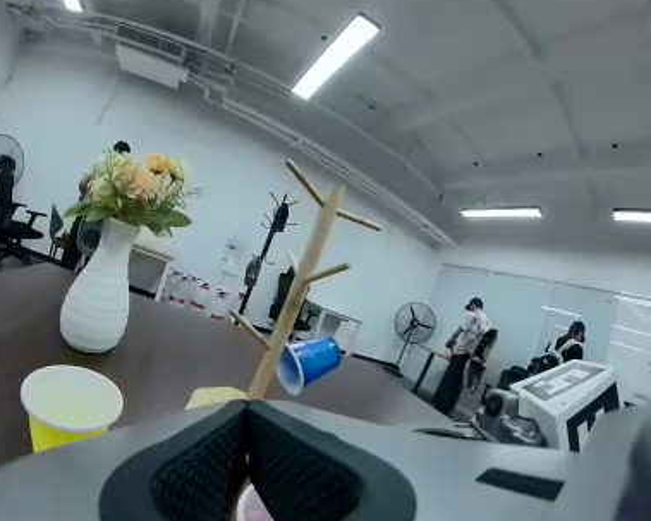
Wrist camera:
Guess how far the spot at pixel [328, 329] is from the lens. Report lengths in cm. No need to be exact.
Its depth is about 424 centimetres.

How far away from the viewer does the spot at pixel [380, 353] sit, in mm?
Approximately 4829 millimetres.

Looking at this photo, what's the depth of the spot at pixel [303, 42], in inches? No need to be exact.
It's roughly 99 inches from the lens.

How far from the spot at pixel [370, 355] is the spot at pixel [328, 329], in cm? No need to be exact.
approx 107 centimetres

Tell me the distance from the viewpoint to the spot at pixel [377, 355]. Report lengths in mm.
About 4787 millimetres from the camera.

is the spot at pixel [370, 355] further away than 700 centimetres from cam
No.

